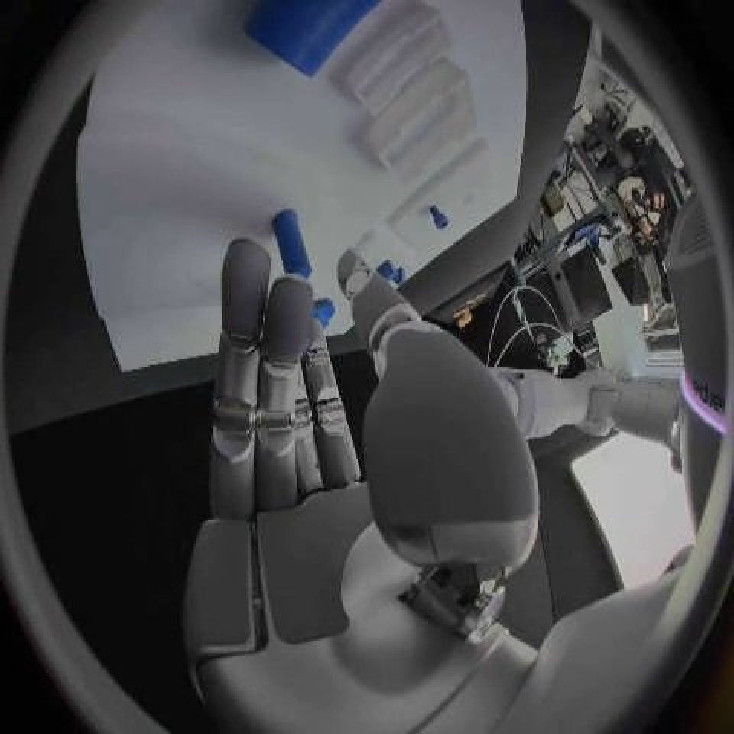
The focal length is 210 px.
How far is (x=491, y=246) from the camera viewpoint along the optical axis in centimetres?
37.0

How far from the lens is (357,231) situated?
0.583ft

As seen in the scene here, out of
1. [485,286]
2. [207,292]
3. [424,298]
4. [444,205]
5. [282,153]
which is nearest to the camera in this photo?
[282,153]

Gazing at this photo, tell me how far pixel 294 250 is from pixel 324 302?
0.523 feet

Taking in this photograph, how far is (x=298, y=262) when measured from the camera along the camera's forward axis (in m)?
0.108

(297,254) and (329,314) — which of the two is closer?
(297,254)

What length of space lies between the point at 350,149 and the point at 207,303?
5.86 inches

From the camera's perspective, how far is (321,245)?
174mm

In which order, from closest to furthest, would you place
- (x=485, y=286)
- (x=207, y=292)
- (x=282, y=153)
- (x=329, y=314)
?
(x=282, y=153)
(x=207, y=292)
(x=329, y=314)
(x=485, y=286)

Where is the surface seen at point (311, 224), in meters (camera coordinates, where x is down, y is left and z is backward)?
(-0.090, 0.039, -0.144)

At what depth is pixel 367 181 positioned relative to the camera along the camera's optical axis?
0.426 feet

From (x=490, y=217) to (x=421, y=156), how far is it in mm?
206

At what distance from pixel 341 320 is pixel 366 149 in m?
0.270

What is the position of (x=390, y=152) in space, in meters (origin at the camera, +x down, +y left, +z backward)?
(-0.119, -0.021, -0.112)

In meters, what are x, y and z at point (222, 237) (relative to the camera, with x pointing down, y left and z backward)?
(-0.066, 0.089, -0.105)

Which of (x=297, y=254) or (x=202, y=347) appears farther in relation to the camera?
(x=202, y=347)

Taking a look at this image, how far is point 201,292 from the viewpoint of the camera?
0.130 meters

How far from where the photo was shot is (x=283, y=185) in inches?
4.08

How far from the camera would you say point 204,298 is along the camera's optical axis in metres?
0.138

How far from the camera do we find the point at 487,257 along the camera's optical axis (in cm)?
42.7

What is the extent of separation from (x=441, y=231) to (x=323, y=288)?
6.41 inches

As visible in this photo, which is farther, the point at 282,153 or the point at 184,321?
the point at 184,321

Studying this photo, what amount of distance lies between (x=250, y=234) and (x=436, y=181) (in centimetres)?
15.9
